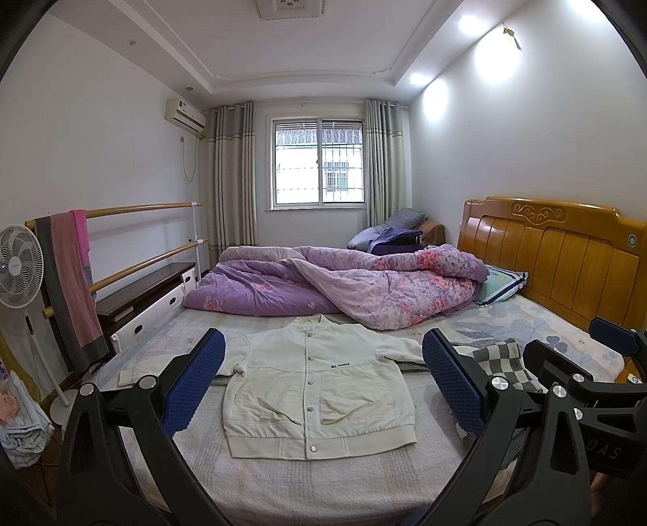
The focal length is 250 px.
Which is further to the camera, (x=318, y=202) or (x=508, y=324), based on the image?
(x=318, y=202)

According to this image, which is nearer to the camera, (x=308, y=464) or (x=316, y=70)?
(x=308, y=464)

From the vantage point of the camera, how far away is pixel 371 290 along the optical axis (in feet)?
3.816

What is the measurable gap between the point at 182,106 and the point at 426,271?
10.390ft

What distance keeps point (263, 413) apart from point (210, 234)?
3.291 metres

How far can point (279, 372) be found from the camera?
0.722 m

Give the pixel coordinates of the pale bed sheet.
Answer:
(283,486)

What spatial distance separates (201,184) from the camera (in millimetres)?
3234

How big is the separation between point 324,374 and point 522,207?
157.8cm

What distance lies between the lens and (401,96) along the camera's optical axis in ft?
9.796

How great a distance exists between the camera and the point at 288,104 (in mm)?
3229

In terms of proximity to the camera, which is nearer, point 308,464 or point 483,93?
point 308,464

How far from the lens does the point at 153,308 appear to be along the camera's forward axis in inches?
66.36

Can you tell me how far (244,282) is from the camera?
1.354m

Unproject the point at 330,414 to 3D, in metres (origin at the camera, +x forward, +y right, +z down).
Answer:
(0.550, 0.013, 0.388)

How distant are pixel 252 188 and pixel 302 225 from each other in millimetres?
901

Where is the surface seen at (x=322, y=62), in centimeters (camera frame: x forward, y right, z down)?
(232.1, -2.9, -242.0)

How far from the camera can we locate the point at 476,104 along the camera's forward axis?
1623 mm
